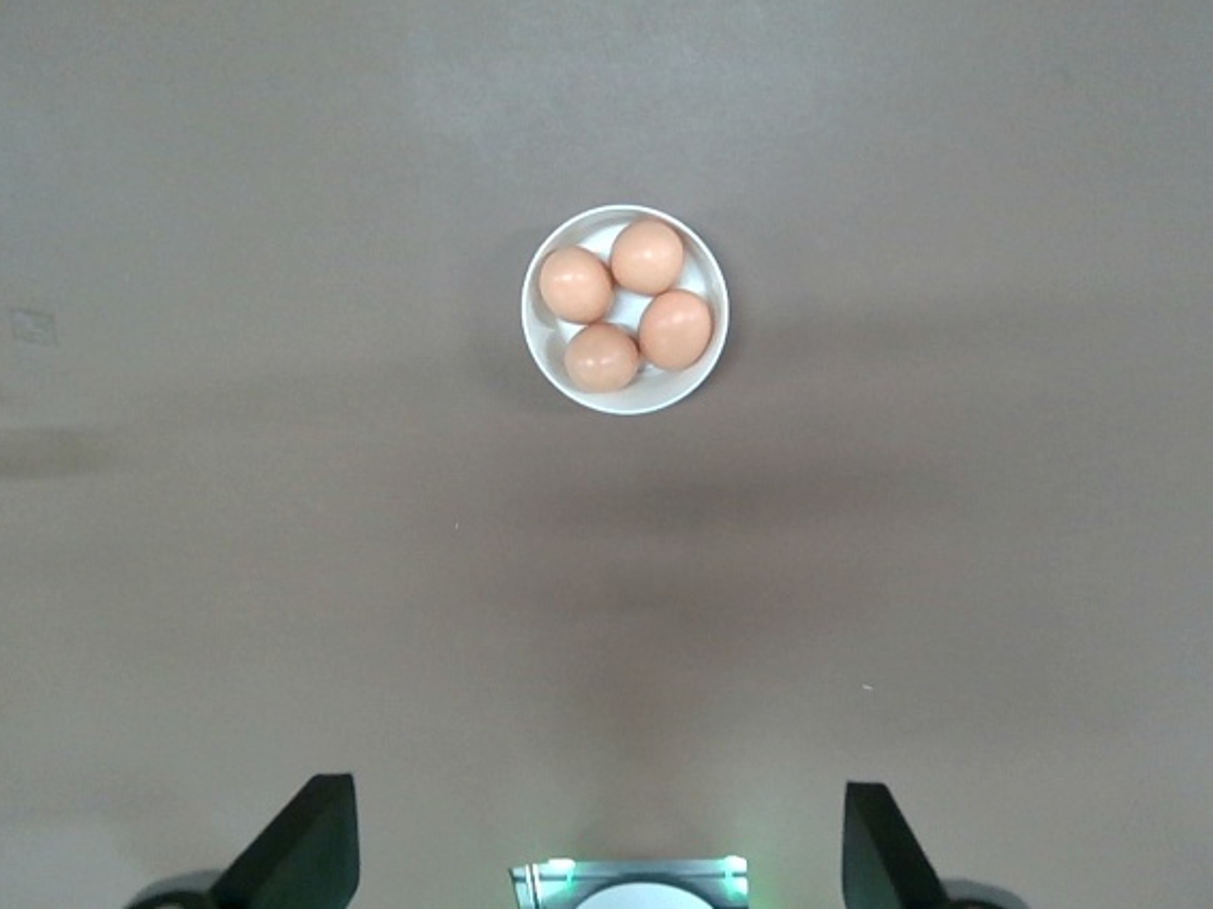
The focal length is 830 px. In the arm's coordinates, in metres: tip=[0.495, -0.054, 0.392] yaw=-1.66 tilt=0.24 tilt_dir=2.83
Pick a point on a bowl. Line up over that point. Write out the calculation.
Bowl: at (704, 266)
Going straight down, the gripper lands at: (668, 394)
Offset right in the image ≈ 0.022 m
Offset up in the image ≈ 0.073 m
Image right, in the arm's axes = (cos(yaw), sin(yaw)) = (cos(-1.66), sin(-1.66)) = (-0.089, -0.996)
Image up, in the arm's axes = (-sin(yaw), cos(yaw)) = (0.996, -0.089)
Move = offset right × image right + offset up × image up = 0.022 × (-0.089, -0.996) + 0.073 × (0.996, -0.089) = (0.071, -0.028) m
Target = tip + move = (0.495, -0.054) + (0.071, -0.028) = (0.566, -0.082) m
Distance to move = √(0.071² + (-0.028)²) = 0.076 m
Already lined up (within 0.02 m)? 0.076 ≥ 0.02, so no
